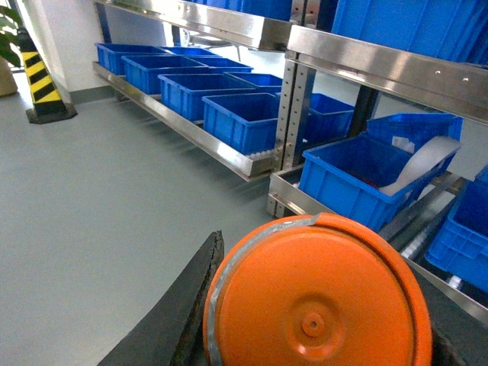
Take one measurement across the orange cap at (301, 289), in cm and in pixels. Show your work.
Physical span ≈ 4.6 cm
Edge pixels: (209, 289), (420, 289)
Apparent span = 420 - 209 = 211 px
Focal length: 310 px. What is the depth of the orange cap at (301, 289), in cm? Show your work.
Depth = focal length * physical span / apparent span = 310 * 4.6 / 211 = 6.8 cm
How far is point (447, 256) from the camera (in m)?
0.93
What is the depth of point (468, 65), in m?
0.66
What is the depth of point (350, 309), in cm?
6.4
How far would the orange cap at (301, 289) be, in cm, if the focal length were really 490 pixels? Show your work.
Depth = focal length * physical span / apparent span = 490 * 4.6 / 211 = 10.7 cm
